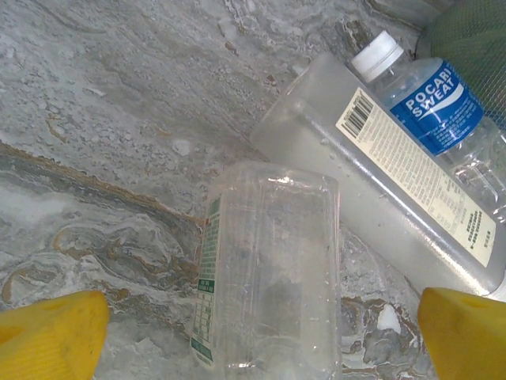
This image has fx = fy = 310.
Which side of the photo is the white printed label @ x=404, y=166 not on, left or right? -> left
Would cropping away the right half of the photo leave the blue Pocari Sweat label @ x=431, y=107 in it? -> no
